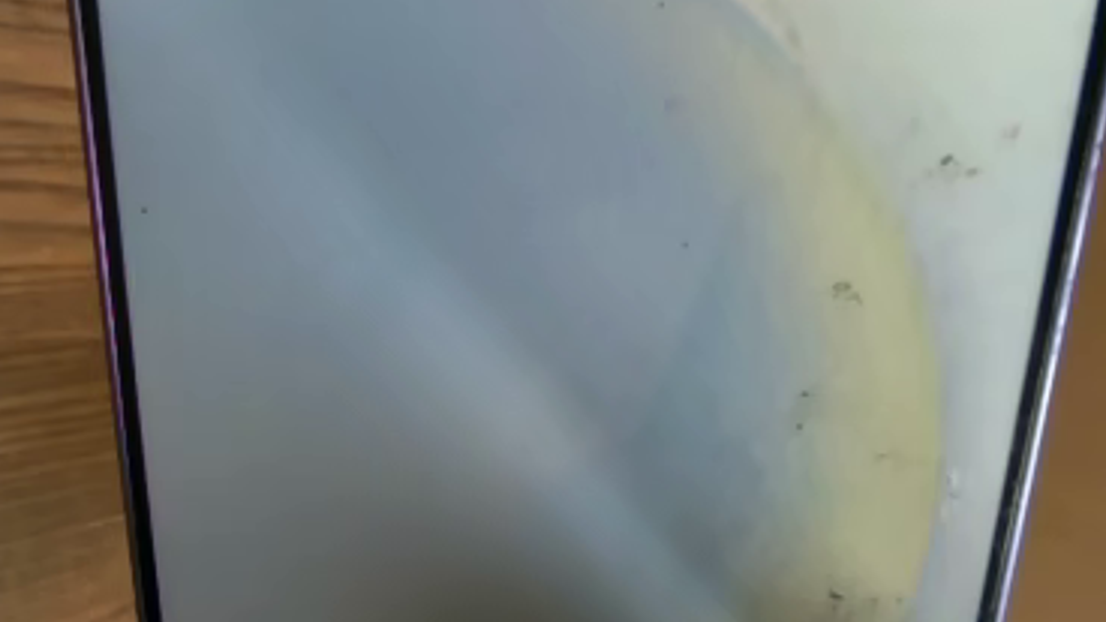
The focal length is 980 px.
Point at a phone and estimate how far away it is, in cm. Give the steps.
Location: (554, 419)
Endpoints: (121, 417), (1044, 417)
Span in the image = 1044 - 121 = 923 px
Physical span ~ 7.5 cm
Distance = focal length * physical span / span in the image = 980 * 7.5 / 923 = 8.0 cm
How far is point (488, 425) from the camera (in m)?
0.08
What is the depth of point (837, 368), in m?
0.08
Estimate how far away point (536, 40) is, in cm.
7.0
